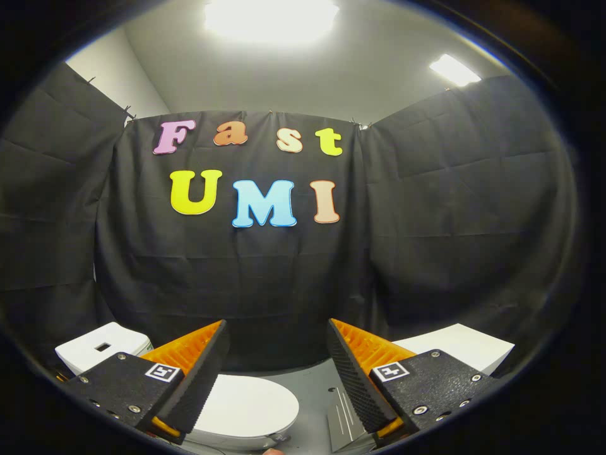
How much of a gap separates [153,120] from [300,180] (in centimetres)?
131.2

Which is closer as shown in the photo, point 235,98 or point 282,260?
point 282,260

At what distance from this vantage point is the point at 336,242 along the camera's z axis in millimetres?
1208

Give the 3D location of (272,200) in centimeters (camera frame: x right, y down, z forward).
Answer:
(-17.1, -18.0, 115.5)

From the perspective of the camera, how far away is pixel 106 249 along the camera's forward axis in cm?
79.1

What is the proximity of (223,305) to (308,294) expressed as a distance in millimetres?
472

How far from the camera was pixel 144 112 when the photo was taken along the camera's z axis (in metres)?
1.726

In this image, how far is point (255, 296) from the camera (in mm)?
1018

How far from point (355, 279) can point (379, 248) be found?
26.9 cm

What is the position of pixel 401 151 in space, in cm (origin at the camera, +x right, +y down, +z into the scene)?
(62.3, -53.8, 110.6)

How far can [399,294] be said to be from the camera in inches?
36.11

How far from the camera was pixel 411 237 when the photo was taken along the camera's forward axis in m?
0.946

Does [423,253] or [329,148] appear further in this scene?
[329,148]

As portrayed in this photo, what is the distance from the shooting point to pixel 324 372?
999 millimetres

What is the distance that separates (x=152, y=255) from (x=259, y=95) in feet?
9.320

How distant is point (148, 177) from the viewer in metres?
0.994

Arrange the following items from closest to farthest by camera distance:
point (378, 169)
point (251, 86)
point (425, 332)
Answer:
point (425, 332) < point (378, 169) < point (251, 86)

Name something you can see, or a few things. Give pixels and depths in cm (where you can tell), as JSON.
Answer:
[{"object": "white box", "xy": [461, 347]}, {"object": "metal plate", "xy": [344, 417]}, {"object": "white lid", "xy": [247, 404]}, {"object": "grey floor", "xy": [315, 385], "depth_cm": 86.3}]
